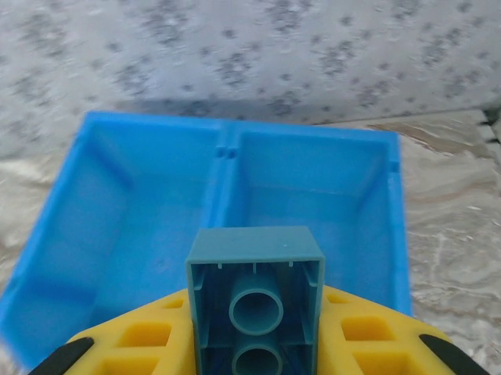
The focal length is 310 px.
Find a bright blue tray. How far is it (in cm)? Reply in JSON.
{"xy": [145, 180], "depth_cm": 39.3}
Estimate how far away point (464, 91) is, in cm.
40.9
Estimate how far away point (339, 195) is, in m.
0.363
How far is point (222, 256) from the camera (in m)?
0.068
